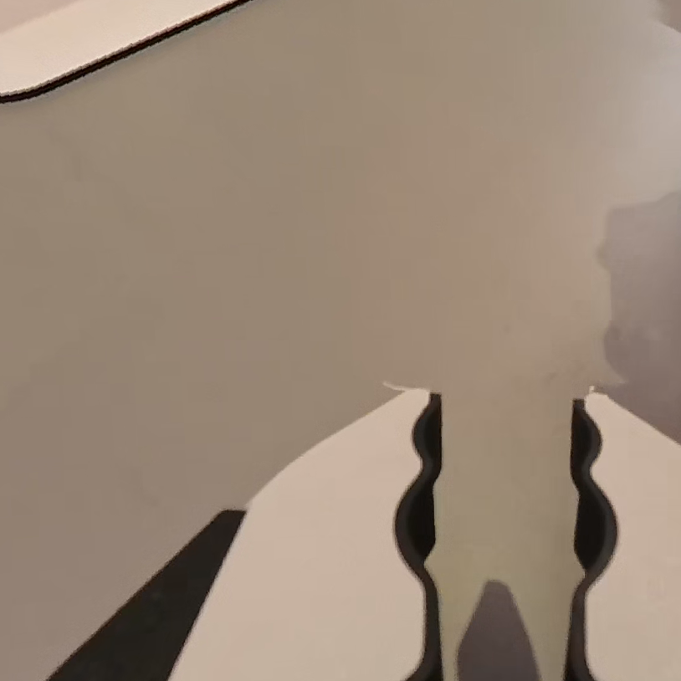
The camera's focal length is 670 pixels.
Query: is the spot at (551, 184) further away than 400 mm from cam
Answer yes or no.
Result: No.
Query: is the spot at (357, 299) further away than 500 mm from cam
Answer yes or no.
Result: No.
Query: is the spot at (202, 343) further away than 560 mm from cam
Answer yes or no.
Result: No.
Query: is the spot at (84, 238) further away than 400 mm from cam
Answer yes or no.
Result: No.
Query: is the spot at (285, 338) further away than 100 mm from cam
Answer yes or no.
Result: Yes.
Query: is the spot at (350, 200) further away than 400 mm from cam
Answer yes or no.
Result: No.
